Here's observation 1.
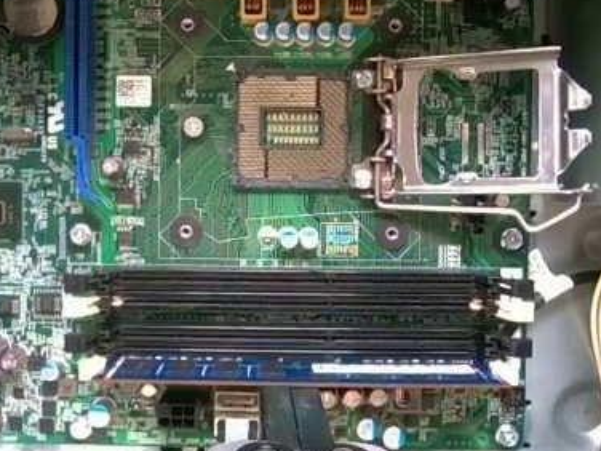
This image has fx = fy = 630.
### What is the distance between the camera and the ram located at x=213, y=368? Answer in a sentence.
It's roughly 218 mm from the lens.

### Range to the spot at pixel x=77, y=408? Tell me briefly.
About 232 mm.

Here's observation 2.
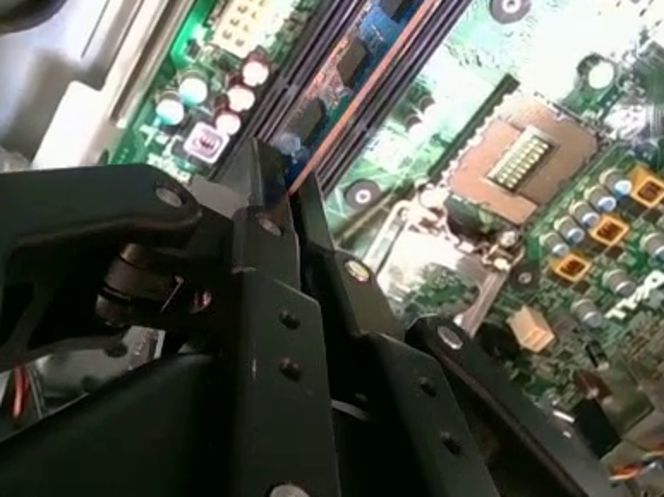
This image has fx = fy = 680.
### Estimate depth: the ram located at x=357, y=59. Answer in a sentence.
The depth is 199 mm.

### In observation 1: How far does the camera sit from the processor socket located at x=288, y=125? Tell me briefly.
Looks like 229 mm.

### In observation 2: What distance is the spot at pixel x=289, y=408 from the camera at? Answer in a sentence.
Its depth is about 76 mm.

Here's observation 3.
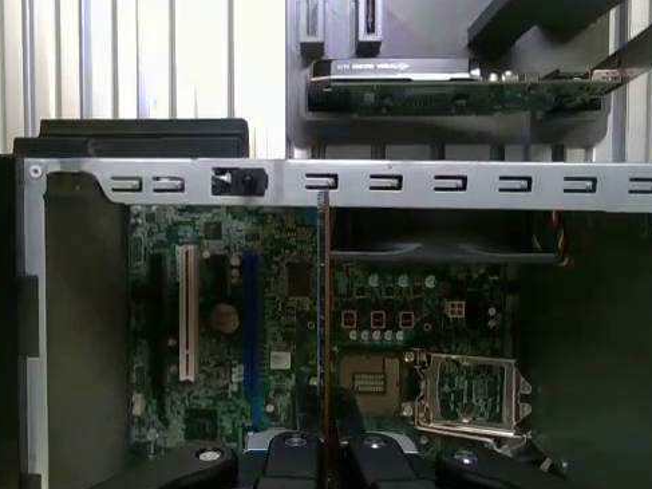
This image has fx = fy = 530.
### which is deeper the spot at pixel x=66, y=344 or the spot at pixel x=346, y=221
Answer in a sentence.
The spot at pixel x=66, y=344 is the farther one.

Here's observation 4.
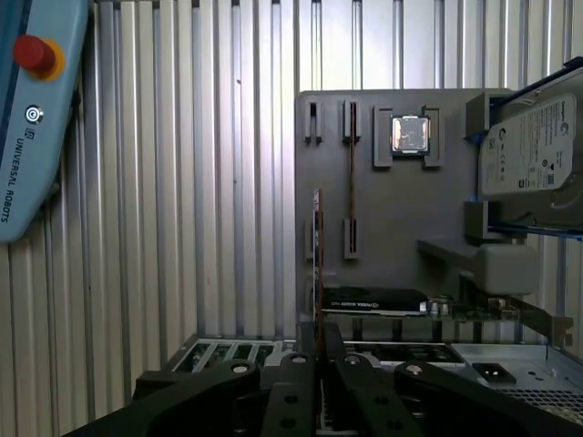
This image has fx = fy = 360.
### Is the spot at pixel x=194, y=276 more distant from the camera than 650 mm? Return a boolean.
False

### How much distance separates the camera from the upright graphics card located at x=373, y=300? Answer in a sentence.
That's 277 mm.

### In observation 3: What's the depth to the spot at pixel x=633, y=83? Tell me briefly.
Depth: 357 mm.

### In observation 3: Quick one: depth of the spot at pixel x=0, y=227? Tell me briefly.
Around 183 mm.

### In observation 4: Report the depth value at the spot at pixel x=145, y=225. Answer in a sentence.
The spot at pixel x=145, y=225 sits about 360 mm away.

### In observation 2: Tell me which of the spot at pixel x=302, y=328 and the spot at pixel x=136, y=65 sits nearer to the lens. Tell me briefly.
The spot at pixel x=302, y=328, by the look of it.

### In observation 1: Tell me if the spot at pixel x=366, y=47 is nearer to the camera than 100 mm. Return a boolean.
False

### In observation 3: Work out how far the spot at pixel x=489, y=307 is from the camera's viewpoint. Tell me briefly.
About 349 mm.

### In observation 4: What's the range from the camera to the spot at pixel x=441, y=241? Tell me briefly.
Estimated at 324 mm.

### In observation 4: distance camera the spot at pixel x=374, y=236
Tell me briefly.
Approximately 345 mm.

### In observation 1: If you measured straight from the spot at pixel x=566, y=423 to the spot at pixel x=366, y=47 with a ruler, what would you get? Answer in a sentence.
I get 163 mm.

